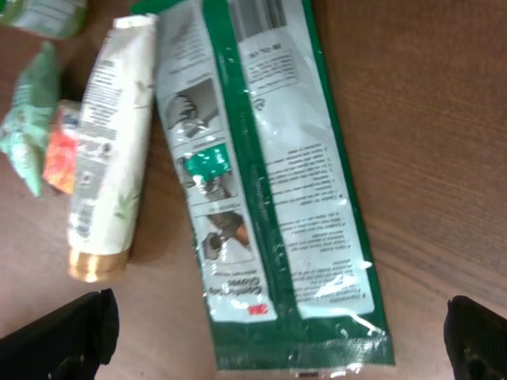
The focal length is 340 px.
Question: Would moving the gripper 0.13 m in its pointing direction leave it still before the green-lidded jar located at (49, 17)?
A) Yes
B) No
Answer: A

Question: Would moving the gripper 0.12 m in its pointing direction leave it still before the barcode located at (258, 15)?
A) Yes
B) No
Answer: A

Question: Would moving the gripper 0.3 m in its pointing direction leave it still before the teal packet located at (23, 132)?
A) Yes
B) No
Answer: B

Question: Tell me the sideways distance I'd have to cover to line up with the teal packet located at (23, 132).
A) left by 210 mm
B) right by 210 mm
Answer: A

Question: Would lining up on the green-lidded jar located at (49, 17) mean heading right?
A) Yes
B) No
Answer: B

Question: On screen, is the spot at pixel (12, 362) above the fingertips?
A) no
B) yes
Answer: A

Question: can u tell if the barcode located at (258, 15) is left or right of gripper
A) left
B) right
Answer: A

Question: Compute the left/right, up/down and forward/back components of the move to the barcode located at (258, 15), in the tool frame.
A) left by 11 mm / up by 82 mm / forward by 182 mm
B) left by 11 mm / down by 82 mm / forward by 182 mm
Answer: A

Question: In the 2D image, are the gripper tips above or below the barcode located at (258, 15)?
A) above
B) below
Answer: B

